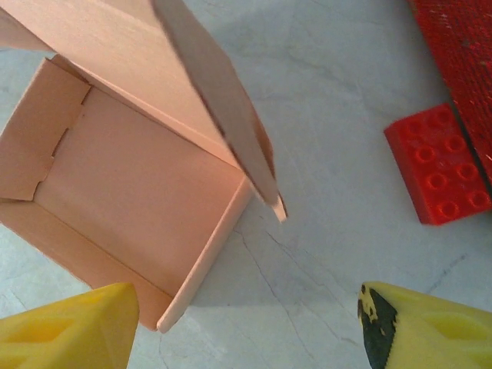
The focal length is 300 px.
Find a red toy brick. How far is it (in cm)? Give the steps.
Pixel: (444, 182)
Endpoints: (417, 114), (459, 218)
Size in pixels = sqrt((459 - 417)^2 + (218 - 114)^2) = 112 px
Actual size ≈ 6.2 cm
Distance = focal length * actual size / size in pixels = 300 * 6.2 / 112 = 16.6 cm
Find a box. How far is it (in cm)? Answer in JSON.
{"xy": [135, 146], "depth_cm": 21.9}
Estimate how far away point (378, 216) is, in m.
0.189
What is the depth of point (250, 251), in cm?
20.1
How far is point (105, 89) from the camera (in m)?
0.213
